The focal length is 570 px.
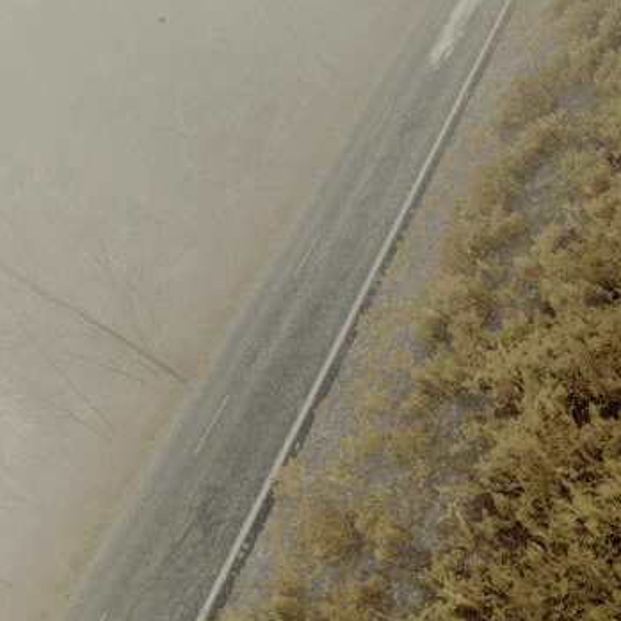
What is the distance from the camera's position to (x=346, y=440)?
7.03 metres

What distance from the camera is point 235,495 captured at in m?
8.48

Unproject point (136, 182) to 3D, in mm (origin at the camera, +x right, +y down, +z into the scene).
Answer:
(-9876, -6952, 32290)

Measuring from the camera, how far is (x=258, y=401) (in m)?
10.4

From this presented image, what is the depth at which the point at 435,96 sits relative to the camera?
14.4 m

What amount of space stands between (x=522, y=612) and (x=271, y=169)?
30.6 metres

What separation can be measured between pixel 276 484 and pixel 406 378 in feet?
7.79

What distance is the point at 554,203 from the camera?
296 inches

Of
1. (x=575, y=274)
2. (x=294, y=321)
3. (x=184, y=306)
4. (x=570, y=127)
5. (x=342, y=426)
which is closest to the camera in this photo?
(x=575, y=274)

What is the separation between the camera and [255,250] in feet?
75.2

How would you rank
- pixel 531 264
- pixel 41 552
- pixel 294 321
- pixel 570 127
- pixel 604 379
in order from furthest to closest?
pixel 41 552
pixel 294 321
pixel 570 127
pixel 531 264
pixel 604 379

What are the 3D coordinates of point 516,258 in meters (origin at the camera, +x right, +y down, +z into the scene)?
(2.14, -0.48, 6.67)

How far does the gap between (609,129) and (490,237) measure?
160cm

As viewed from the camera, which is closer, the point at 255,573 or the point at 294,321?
the point at 255,573

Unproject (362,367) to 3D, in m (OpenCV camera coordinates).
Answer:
(0.71, 0.88, 8.48)

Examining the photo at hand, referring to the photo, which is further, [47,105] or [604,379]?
[47,105]

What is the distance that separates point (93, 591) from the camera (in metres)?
10.9

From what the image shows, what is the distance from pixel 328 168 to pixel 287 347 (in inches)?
415

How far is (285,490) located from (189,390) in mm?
9717

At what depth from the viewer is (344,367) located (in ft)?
29.3

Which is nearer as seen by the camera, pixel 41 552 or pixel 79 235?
pixel 41 552

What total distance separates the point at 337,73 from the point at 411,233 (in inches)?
1142

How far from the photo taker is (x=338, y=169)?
59.0 ft
